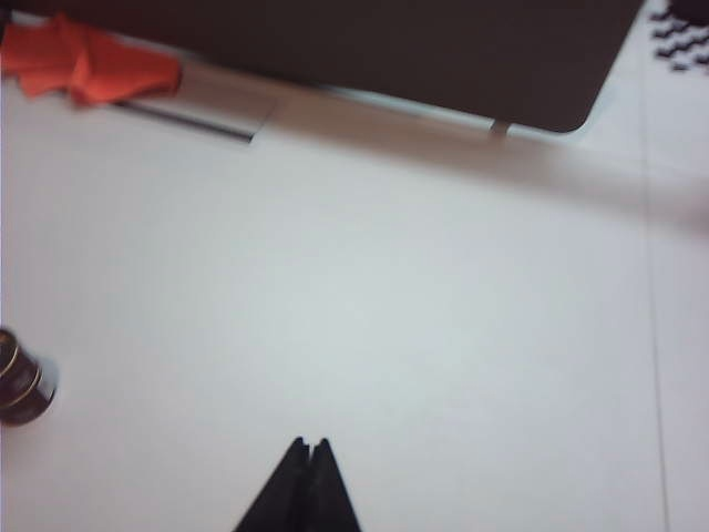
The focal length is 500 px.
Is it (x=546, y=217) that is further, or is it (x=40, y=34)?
(x=40, y=34)

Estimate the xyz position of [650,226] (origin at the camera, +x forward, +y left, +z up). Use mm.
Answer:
(617, -353, 46)

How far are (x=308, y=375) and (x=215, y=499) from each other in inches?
5.04

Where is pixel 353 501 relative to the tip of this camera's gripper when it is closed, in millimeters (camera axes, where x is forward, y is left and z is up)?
(313, -3, -154)

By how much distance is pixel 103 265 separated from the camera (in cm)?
54.4

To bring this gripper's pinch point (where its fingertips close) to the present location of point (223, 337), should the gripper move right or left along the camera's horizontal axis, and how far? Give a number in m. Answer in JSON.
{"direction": "left", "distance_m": 0.127}

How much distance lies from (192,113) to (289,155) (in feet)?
0.543

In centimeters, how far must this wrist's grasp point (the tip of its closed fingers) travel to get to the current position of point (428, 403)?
38.5

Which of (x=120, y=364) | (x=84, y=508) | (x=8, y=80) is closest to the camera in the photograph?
(x=84, y=508)

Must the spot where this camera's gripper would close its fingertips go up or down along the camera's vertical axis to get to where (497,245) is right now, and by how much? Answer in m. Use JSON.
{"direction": "up", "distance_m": 0.059}

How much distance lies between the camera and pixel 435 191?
2.097ft

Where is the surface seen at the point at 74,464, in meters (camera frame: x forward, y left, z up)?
(0.417, 0.236, -0.165)

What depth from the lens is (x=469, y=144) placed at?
699 millimetres

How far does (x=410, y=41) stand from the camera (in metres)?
0.632

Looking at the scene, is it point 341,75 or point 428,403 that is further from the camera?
point 341,75

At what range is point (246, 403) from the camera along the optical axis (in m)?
0.456

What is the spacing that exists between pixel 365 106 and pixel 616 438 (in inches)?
20.91

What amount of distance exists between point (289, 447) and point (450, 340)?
0.186 meters

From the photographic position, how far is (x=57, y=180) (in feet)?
2.034

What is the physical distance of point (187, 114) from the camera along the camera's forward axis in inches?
27.98

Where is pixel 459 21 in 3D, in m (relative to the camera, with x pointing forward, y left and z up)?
(0.593, -0.115, 0.284)

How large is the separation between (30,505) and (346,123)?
558 mm

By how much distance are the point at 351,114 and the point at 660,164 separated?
431 mm

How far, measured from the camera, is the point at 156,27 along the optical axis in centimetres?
73.8

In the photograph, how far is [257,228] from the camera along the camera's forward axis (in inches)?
23.07

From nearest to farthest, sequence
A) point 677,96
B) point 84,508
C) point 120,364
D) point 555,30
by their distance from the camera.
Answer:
point 84,508 → point 120,364 → point 555,30 → point 677,96

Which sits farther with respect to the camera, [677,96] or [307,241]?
[677,96]
